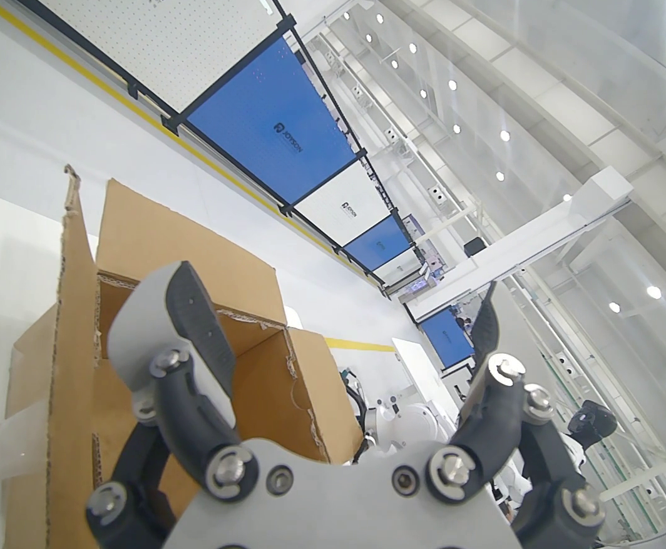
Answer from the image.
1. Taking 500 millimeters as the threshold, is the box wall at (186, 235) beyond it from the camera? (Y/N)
N
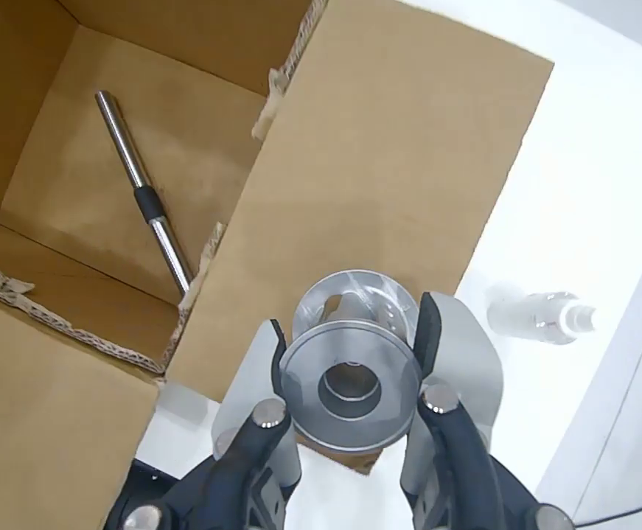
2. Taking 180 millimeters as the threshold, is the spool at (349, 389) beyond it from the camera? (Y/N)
N
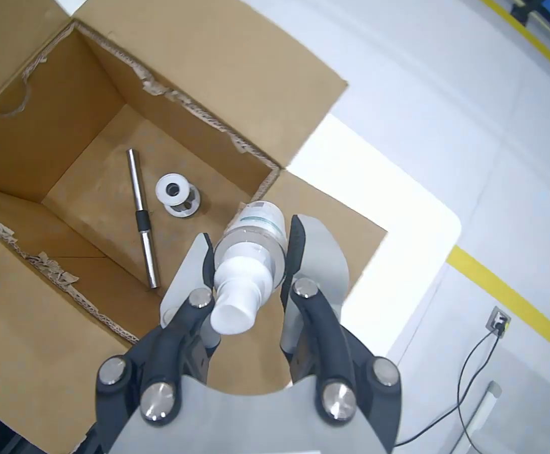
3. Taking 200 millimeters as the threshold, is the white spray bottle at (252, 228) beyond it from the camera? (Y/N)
N
